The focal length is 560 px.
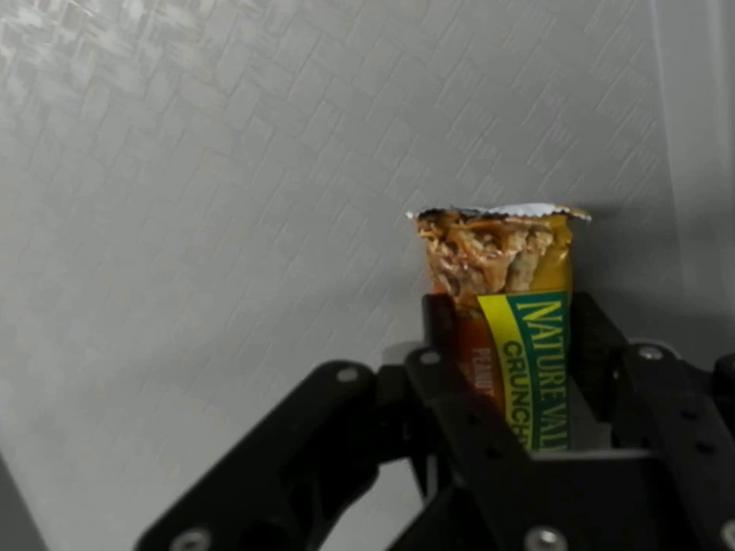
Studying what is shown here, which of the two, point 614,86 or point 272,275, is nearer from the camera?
point 614,86

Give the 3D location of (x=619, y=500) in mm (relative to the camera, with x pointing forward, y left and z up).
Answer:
(83, -38, -34)

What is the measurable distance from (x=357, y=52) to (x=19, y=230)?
134 mm

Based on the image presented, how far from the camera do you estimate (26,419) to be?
0.753 feet

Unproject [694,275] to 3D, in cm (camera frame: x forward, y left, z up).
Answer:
(17.5, -10.6, 0.0)

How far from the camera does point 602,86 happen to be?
16.3 centimetres

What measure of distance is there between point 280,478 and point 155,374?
138mm

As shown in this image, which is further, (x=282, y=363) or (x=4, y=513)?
(x=4, y=513)

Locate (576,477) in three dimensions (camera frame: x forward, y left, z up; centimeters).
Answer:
(8.8, -3.3, -3.2)

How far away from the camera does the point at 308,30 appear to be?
0.561 feet

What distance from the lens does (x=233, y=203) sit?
19.1 cm

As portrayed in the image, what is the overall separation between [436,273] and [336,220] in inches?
1.70

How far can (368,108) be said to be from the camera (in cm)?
17.5

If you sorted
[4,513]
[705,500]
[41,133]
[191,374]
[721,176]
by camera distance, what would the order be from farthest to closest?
[4,513], [191,374], [41,133], [721,176], [705,500]

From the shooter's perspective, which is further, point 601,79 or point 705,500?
point 601,79

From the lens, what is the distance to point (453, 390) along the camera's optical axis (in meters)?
0.11

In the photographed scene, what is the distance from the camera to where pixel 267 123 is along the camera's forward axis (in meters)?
0.18

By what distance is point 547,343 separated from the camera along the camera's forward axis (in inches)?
5.93

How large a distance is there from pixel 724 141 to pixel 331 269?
0.13 m

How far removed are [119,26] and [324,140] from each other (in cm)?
7.2

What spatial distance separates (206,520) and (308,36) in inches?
5.51

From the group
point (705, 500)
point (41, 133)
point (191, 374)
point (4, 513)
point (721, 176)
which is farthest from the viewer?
point (4, 513)

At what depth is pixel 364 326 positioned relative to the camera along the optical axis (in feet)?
0.65
